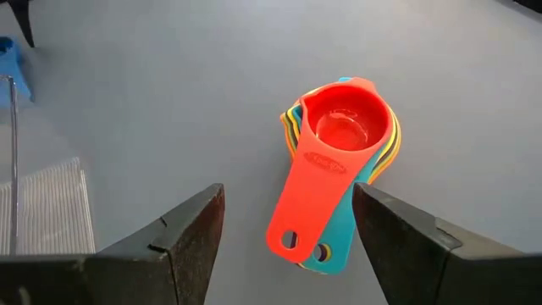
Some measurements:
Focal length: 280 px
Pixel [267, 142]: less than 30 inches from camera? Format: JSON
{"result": true}
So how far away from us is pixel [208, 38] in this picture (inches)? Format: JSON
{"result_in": 13.9}
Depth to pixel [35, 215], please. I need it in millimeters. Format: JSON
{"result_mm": 250}
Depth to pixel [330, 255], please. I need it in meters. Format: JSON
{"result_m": 0.169}
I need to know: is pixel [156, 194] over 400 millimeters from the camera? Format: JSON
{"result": false}
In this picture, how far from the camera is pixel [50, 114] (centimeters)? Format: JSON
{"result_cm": 31.0}
